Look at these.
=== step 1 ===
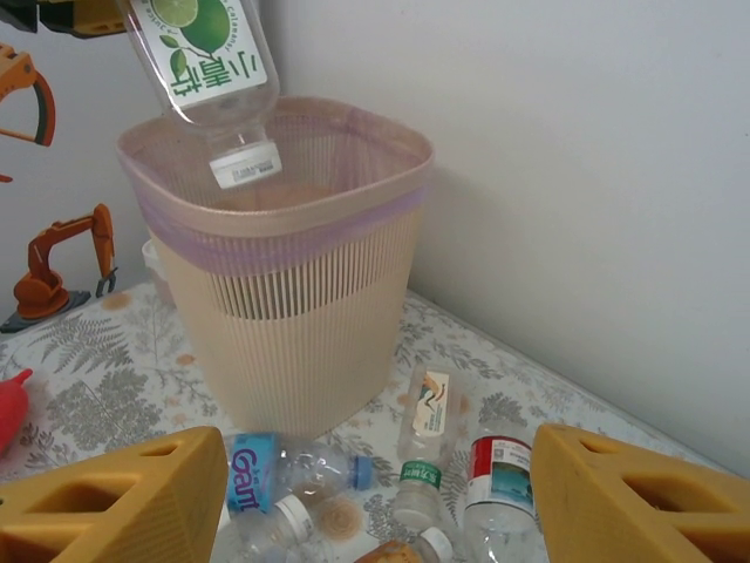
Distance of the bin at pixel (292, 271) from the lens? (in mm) 354
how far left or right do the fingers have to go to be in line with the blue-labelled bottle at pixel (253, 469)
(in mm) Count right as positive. -114
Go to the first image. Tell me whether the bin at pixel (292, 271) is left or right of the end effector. left
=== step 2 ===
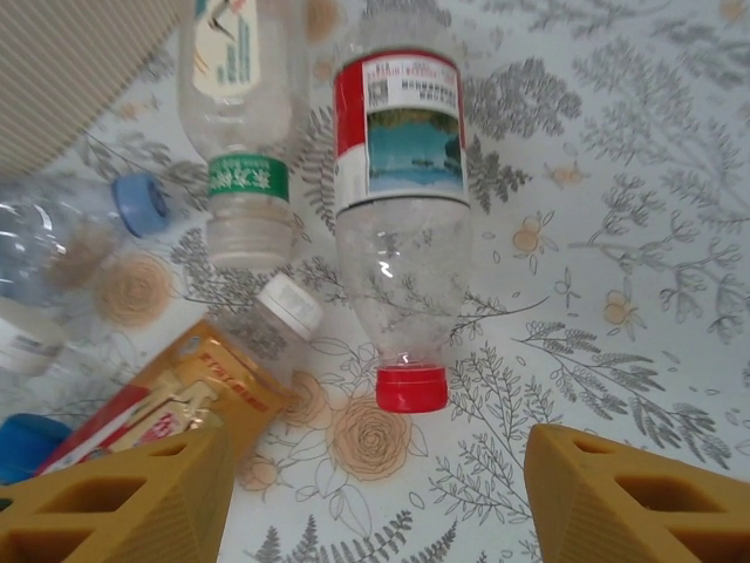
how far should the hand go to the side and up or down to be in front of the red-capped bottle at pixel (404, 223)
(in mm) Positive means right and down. 11, -9
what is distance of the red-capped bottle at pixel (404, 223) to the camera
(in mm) 191
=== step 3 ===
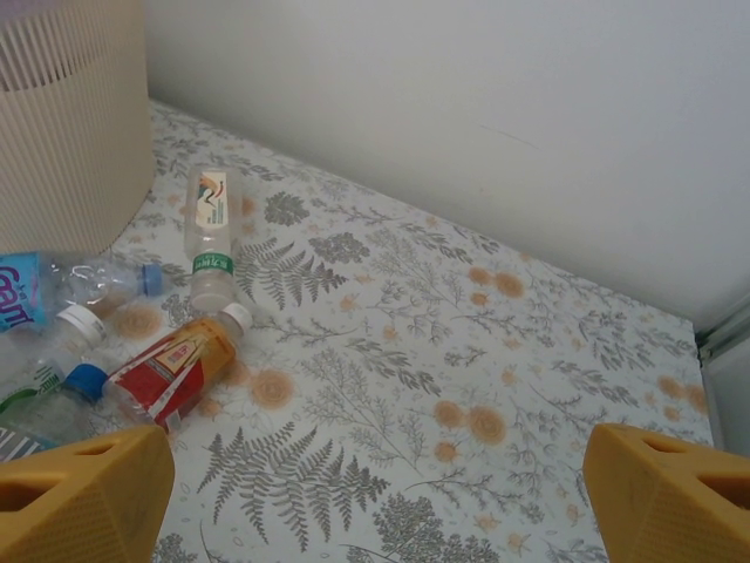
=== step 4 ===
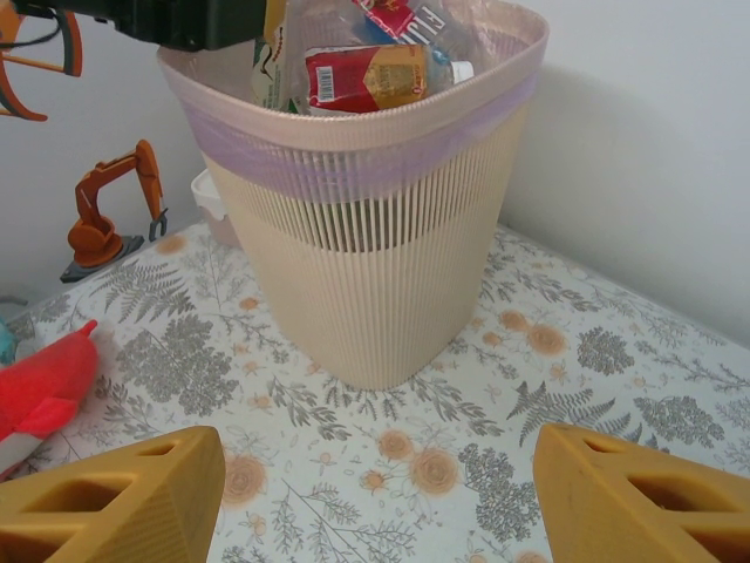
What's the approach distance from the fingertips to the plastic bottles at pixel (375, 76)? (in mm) 298
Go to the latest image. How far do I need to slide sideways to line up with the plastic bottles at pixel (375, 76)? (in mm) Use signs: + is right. -1
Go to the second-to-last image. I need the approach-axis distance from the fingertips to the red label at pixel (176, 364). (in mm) 233
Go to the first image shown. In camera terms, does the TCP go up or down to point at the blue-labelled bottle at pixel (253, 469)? down
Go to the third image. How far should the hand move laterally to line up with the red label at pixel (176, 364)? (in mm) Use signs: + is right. -161
